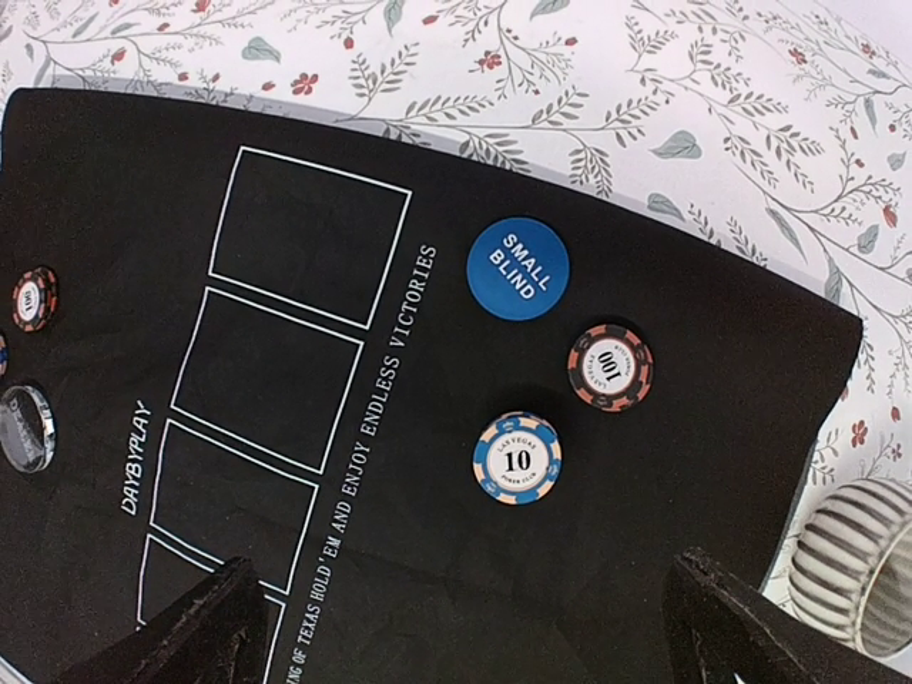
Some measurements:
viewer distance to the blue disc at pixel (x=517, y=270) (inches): 8.8
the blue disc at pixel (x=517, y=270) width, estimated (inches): 1.9
